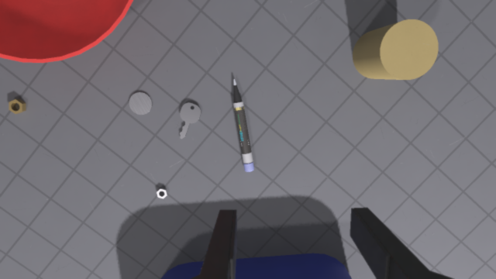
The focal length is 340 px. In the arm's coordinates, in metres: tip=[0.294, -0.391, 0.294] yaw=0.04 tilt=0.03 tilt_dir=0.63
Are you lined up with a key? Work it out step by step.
Key: at (189, 116)
Going straight down, the gripper lands at: (258, 128)
Error right in the image ≈ -0.071 m
Error up in the image ≈ 0.014 m
Image right, in the arm's axes = (cos(yaw), sin(yaw)) = (cos(0.04), sin(0.04)) = (0.999, 0.040)
Image up, in the arm's axes = (-sin(yaw), cos(yaw)) = (-0.040, 0.999)
Move = error right · image right + error up · image up = -0.071 · (0.999, 0.040) + 0.014 · (-0.040, 0.999) = (-0.071, 0.011) m
Goal = tip + move = (0.294, -0.391) + (-0.071, 0.011) = (0.223, -0.380) m
Distance to move = √((-0.071)² + 0.011²) = 0.072 m
Lined up (within 0.02 m)? 0.072 ≥ 0.02, so no
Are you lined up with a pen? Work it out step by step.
Pen: at (242, 130)
Going straight down, the gripper lands at: (258, 128)
Error right in the image ≈ -0.017 m
Error up in the image ≈ 0.000 m
Image right, in the arm's axes = (cos(yaw), sin(yaw)) = (cos(0.04), sin(0.04)) = (0.999, 0.040)
Image up, in the arm's axes = (-sin(yaw), cos(yaw)) = (-0.040, 0.999)
Move = error right · image right + error up · image up = -0.017 · (0.999, 0.040) + 0.000 · (-0.040, 0.999) = (-0.017, -0.001) m
Goal = tip + move = (0.294, -0.391) + (-0.017, -0.001) = (0.277, -0.392) m
Distance to move = √((-0.017)² + (-0.001)²) = 0.017 m
Lined up (within 0.02 m)? 0.017 < 0.02, so yes
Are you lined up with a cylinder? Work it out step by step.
Cylinder: at (397, 51)
Going straight down, the gripper lands at: (258, 128)
Error right in the image ≈ 0.109 m
Error up in the image ≈ 0.073 m
Image right, in the arm's axes = (cos(yaw), sin(yaw)) = (cos(0.04), sin(0.04)) = (0.999, 0.040)
Image up, in the arm's axes = (-sin(yaw), cos(yaw)) = (-0.040, 0.999)
Move = error right · image right + error up · image up = 0.109 · (0.999, 0.040) + 0.073 · (-0.040, 0.999) = (0.106, 0.077) m
Goal = tip + move = (0.294, -0.391) + (0.106, 0.077) = (0.400, -0.314) m
Distance to move = √(0.106² + 0.077²) = 0.131 m
Lined up (within 0.02 m)? 0.131 ≥ 0.02, so no
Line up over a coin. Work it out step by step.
Coin: at (140, 103)
Going straight down, the gripper lands at: (258, 128)
Error right in the image ≈ -0.120 m
Error up in the image ≈ 0.028 m
Image right, in the arm's axes = (cos(yaw), sin(yaw)) = (cos(0.04), sin(0.04)) = (0.999, 0.040)
Image up, in the arm's axes = (-sin(yaw), cos(yaw)) = (-0.040, 0.999)
Move = error right · image right + error up · image up = -0.120 · (0.999, 0.040) + 0.028 · (-0.040, 0.999) = (-0.121, 0.023) m
Goal = tip + move = (0.294, -0.391) + (-0.121, 0.023) = (0.173, -0.368) m
Distance to move = √((-0.121)² + 0.023²) = 0.123 m
Lined up before moving (within 0.02 m)? 0.123 ≥ 0.02, so no
